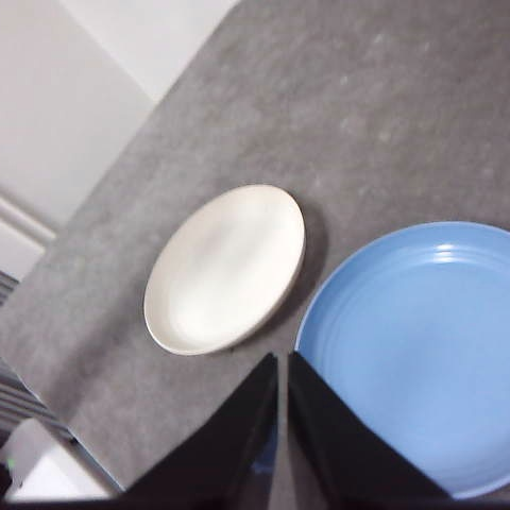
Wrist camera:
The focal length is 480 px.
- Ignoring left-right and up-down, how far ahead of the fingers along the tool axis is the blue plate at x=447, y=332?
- 7.6 in.
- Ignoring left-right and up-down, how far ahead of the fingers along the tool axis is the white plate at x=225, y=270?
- 14.3 in.
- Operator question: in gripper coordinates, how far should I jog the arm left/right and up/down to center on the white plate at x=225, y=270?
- 2.3 in left, then 5.1 in down.
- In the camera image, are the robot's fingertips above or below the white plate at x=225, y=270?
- Below.
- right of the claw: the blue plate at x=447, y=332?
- Yes.
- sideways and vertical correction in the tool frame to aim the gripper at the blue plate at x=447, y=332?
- 4.7 in right, then 4.1 in down.
